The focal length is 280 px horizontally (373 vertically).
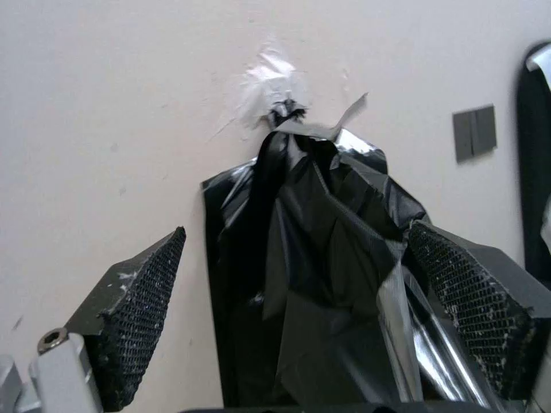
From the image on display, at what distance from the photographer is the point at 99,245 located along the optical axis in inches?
13.72

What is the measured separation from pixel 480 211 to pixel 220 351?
0.681 m

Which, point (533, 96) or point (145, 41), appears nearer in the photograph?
point (145, 41)

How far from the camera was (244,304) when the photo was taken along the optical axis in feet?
1.370

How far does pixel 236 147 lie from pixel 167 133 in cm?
10.0

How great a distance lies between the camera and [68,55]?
328mm

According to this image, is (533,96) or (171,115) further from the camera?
(533,96)

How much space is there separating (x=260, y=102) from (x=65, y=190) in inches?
10.82

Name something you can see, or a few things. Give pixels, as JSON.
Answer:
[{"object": "bag", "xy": [310, 264]}]

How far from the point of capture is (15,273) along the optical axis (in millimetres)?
313

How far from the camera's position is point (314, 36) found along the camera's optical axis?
0.487 meters

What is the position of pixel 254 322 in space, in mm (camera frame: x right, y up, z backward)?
(-32, -125, -420)

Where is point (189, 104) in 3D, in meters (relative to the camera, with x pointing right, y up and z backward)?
(-0.122, 0.113, -0.394)

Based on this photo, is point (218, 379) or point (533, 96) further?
point (533, 96)

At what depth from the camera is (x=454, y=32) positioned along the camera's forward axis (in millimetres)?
635

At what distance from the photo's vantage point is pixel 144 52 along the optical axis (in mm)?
366

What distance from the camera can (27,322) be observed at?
0.319 m

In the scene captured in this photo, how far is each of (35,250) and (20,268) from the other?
1.9cm
